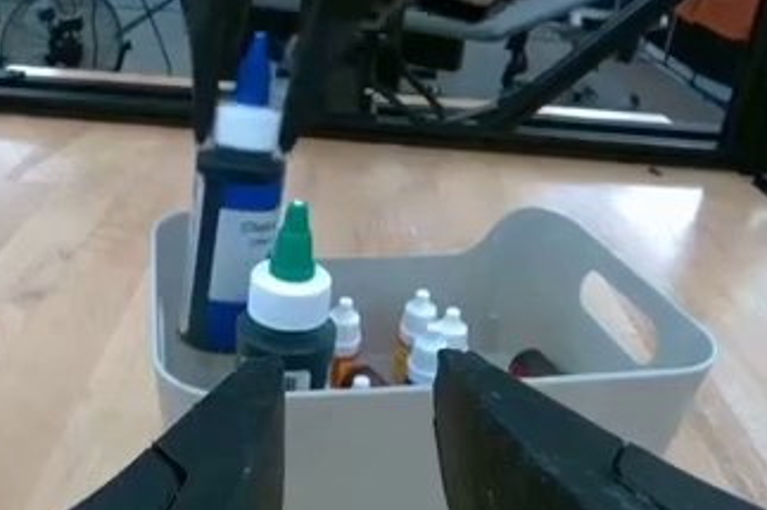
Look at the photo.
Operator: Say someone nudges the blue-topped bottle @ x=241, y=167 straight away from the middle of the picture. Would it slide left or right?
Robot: left
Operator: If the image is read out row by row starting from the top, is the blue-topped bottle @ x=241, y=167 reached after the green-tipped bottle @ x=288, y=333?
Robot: no
